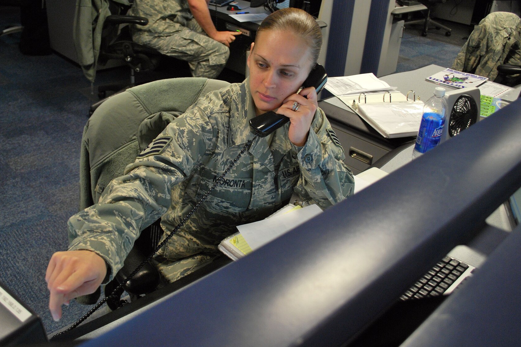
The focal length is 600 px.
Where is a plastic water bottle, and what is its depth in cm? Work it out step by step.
Location: (431, 123)
Edges: (418, 156), (442, 87)
Apparent size = √((442 - 418)² + (156 - 87)²) = 73 px
Actual size ≈ 21.4 cm
Depth = focal length × actual size / apparent size = 600 × 21.4 / 73 = 175.9 cm
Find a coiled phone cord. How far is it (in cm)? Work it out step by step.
Location: (158, 246)
Edges: (51, 339), (253, 137)
Apparent size = √((253 - 51)² + (339 - 137)²) = 286 px
Actual size ≈ 63.1 cm
Depth = focal length × actual size / apparent size = 600 × 63.1 / 286 = 132.4 cm
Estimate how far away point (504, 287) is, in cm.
58.9
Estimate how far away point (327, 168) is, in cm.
148.1
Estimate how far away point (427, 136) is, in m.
1.765
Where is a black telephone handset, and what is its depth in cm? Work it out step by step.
Location: (280, 120)
Edges: (254, 134), (325, 71)
Apparent size = √((325 - 254)² + (134 - 71)²) = 95 px
Actual size ≈ 22.5 cm
Depth = focal length × actual size / apparent size = 600 × 22.5 / 95 = 142.1 cm
